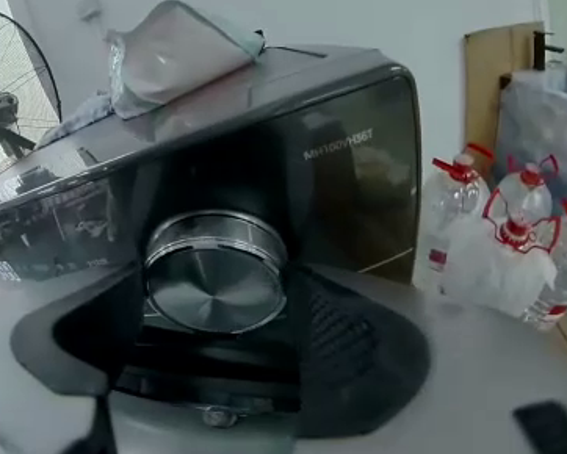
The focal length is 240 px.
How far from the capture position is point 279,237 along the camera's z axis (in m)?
0.11

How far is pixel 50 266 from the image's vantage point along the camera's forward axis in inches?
3.68

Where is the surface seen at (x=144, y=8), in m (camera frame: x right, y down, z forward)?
(-0.489, -0.815, 0.535)

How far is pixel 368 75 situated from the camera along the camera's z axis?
8.1cm

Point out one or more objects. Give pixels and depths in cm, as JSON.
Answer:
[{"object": "crumpled bag", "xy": [180, 49], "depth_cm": 14.8}]

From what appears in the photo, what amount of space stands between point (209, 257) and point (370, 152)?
76 millimetres

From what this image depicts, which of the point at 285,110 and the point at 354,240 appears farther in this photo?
the point at 354,240

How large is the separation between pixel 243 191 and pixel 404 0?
1210 millimetres

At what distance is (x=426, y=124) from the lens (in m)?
1.12

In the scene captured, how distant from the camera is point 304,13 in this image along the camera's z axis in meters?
0.69

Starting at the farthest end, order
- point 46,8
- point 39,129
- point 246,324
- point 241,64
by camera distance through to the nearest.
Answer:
point 39,129 > point 46,8 > point 241,64 > point 246,324

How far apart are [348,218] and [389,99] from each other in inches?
2.12

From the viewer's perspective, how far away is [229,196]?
0.304 ft

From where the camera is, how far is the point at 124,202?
84mm

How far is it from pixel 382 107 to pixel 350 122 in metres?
0.02

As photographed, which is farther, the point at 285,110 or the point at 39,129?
the point at 39,129

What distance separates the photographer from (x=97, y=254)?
9.4 cm

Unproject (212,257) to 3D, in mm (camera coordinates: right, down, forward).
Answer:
(-25, 12, 85)
